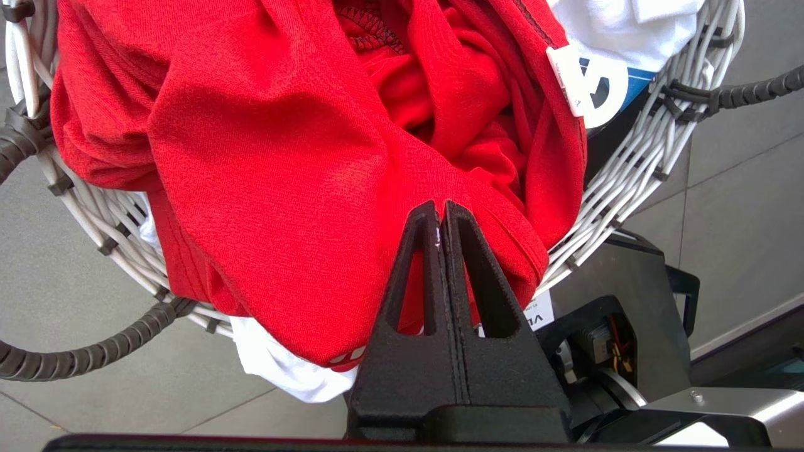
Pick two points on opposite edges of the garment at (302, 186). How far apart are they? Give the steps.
Real size ~ 20.4 cm
Opposite edges: (96, 186), (583, 186)
Size in pixels = 583 - 96 = 487 px
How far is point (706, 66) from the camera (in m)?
0.24
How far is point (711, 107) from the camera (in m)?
0.24
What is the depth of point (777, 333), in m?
1.16
